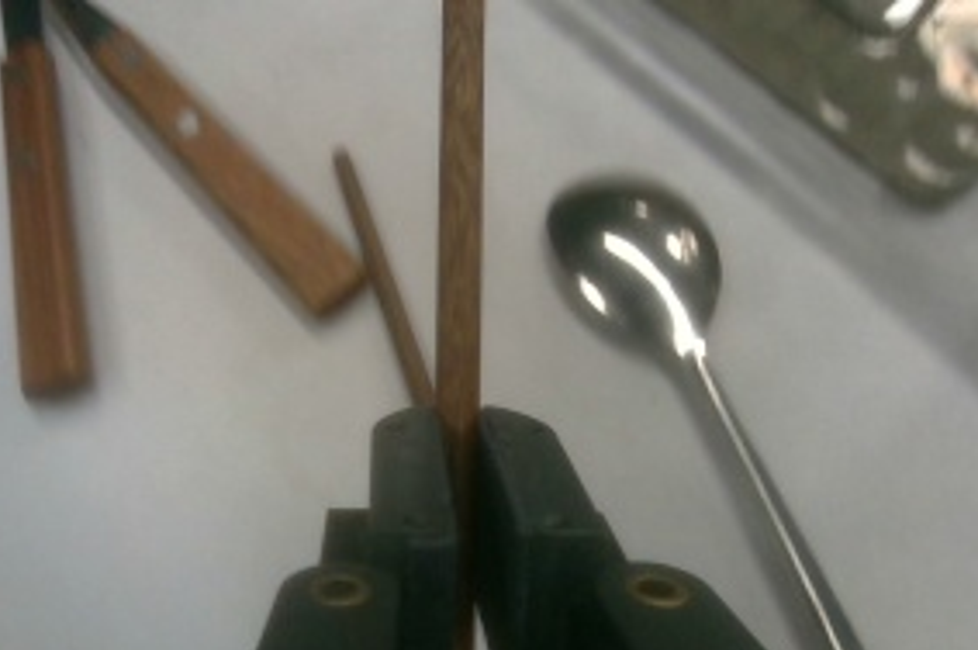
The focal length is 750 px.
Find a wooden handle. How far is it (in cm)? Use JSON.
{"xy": [46, 278], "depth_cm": 17.4}
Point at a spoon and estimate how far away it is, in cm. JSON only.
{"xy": [630, 236], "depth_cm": 18.5}
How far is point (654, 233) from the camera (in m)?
0.185
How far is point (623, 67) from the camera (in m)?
0.201
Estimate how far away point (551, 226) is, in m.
0.187
